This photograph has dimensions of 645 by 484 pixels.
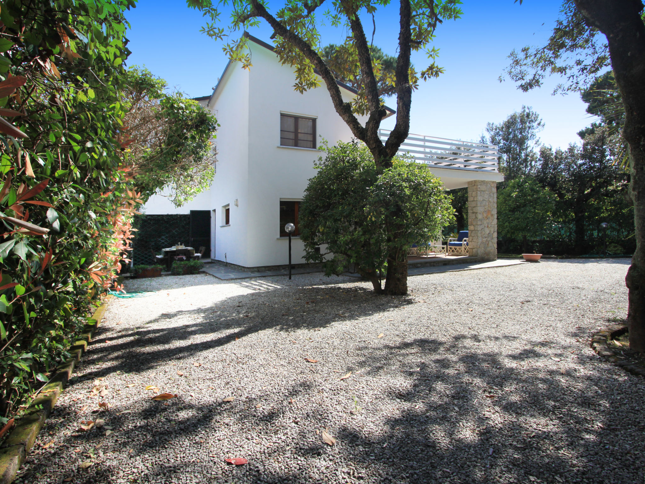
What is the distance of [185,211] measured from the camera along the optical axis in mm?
16156

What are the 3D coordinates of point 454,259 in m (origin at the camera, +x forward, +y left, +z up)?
(12.38, -5.07, -0.67)

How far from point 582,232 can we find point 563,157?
5.19 meters

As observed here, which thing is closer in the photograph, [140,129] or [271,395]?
[271,395]

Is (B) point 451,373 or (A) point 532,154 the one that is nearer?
(B) point 451,373

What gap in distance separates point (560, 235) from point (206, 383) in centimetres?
2070

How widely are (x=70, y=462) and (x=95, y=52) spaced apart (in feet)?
7.64

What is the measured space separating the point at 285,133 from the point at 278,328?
758 centimetres

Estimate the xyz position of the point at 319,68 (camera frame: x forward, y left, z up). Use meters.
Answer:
(6.61, 0.06, 3.55)

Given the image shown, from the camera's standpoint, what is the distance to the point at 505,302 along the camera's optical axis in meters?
5.79

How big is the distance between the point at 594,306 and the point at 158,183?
8.85 m

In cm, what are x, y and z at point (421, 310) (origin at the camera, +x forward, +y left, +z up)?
(530, -162, -112)

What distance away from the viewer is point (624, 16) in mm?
3109

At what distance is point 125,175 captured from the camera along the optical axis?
3.93 m

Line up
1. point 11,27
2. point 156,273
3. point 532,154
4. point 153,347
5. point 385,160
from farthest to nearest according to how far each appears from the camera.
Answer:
point 532,154, point 156,273, point 385,160, point 153,347, point 11,27

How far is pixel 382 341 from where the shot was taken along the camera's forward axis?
377 cm

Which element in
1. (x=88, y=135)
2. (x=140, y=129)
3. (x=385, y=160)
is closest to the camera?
(x=88, y=135)

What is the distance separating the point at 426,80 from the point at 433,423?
7269mm

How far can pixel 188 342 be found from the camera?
386cm

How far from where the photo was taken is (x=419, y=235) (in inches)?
228

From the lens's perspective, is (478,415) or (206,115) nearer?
(478,415)

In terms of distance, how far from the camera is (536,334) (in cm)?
399

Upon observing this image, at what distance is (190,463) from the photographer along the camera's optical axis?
177cm
